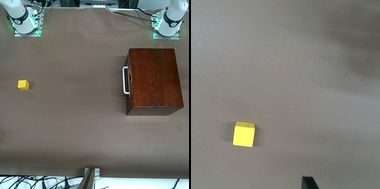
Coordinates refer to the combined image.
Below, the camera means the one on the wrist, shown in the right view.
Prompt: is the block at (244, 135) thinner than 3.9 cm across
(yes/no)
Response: No

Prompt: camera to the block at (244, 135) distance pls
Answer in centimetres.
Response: 54.4 cm

